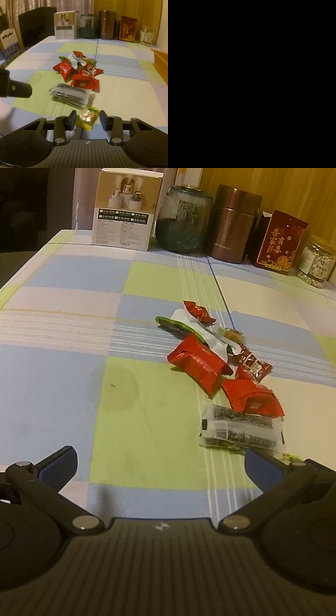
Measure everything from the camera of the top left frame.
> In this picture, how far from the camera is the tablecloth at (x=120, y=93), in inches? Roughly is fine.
8 in or so.
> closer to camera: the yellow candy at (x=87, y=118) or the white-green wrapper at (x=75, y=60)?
That's the yellow candy.
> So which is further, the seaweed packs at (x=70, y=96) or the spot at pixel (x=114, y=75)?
It's the spot at pixel (x=114, y=75).
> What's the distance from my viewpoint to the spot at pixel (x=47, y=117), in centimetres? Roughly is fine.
I'd estimate 16 cm.
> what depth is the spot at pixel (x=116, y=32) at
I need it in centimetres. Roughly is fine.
The depth is 56 cm.
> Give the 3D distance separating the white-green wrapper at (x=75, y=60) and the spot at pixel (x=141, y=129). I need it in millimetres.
It's about 253 mm.
